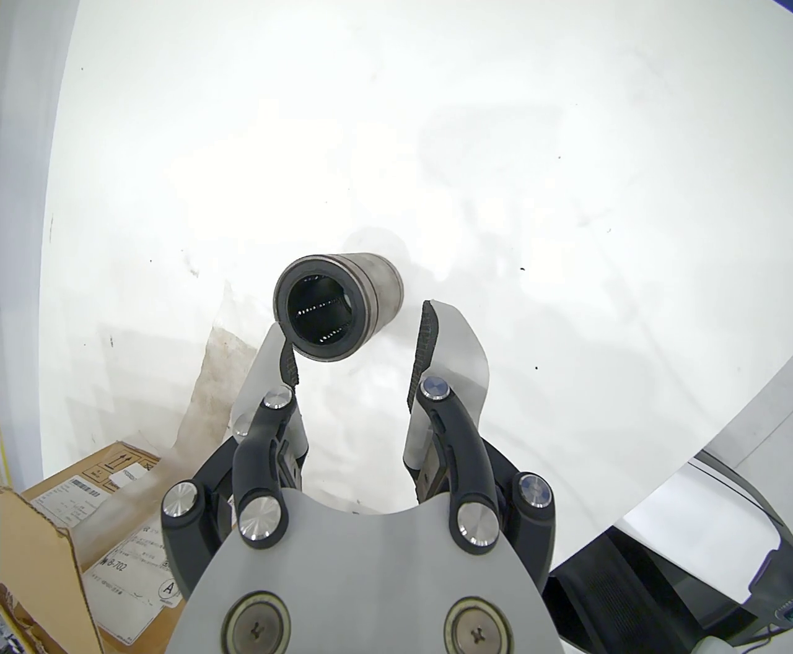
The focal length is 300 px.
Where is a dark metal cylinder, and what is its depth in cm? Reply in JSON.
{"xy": [331, 303], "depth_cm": 18.9}
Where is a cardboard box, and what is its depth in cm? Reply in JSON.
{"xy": [139, 562], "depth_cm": 22.1}
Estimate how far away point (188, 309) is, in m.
0.271
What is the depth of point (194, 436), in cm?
31.2
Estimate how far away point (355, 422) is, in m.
0.232
